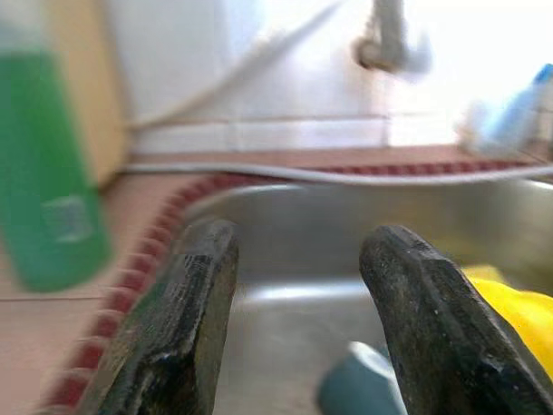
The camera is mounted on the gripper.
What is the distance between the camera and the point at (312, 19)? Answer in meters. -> approx. 0.390m
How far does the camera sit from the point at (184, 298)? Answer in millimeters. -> approx. 64mm
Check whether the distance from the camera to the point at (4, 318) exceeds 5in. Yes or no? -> yes
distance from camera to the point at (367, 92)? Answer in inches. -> approx. 16.8in
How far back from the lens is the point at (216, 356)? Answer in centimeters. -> approx. 7.2cm
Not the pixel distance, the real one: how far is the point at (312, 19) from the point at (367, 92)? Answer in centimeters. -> approx. 10.2cm
